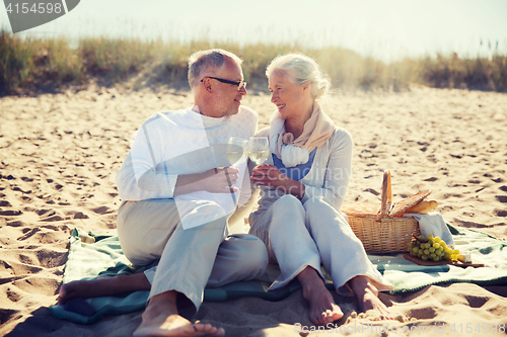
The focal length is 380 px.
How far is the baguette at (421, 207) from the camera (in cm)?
328.3
